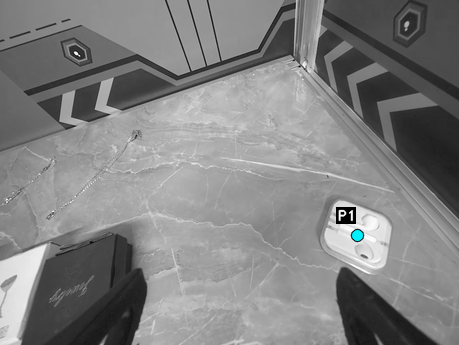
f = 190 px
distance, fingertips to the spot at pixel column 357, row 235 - 16 cm
